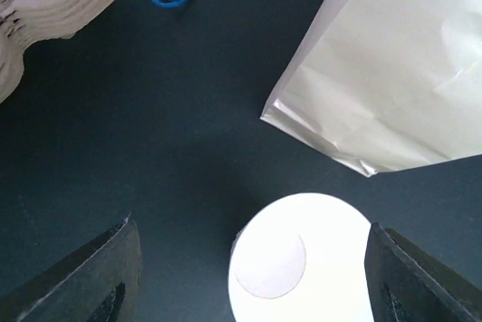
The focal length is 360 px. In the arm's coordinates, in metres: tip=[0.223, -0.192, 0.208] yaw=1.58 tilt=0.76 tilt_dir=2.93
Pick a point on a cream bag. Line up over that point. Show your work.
Cream bag: at (412, 72)
Spot straight below the gripper: (205, 234)
Offset right in the picture ≈ 0.078 m
Offset up in the picture ≈ 0.071 m
Picture right, in the arm's axes = (cos(yaw), sin(yaw)) = (cos(1.58), sin(1.58)) = (-0.009, 1.000)
Picture up, in the arm's axes = (-sin(yaw), cos(yaw)) = (-1.000, -0.009)
Move = offset right × picture right + offset up × picture up = 0.078 × (-0.009, 1.000) + 0.071 × (-1.000, -0.009) = (-0.072, 0.077) m
Target = tip + move = (0.223, -0.192) + (-0.072, 0.077) = (0.151, -0.115) m
Length of the move = √((-0.072)² + 0.077²) = 0.105 m
Lined up to begin with (within 0.02 m)? 0.105 ≥ 0.02, so no
